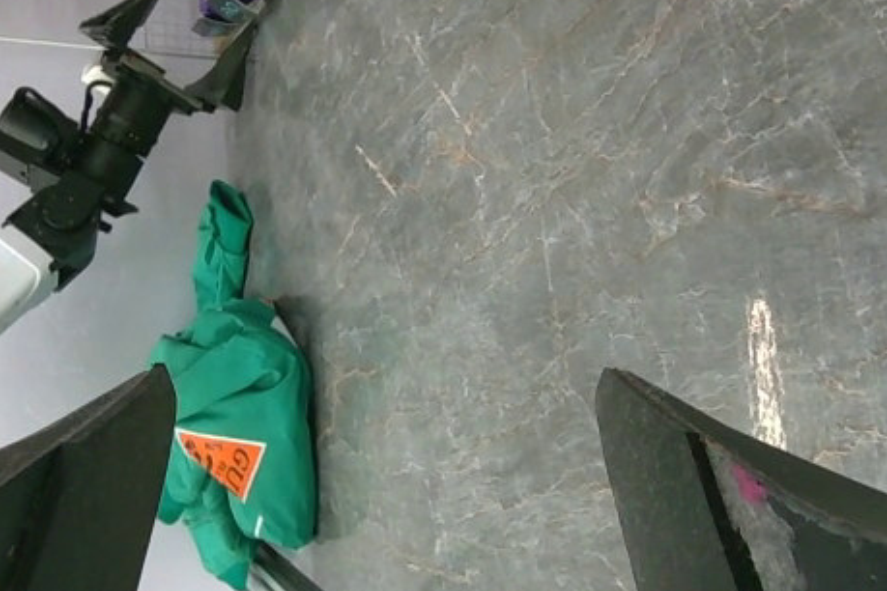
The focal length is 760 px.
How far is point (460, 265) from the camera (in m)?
0.393
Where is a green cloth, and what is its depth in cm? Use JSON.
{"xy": [240, 377], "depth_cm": 57.5}
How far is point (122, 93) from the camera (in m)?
0.655
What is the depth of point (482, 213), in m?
0.373
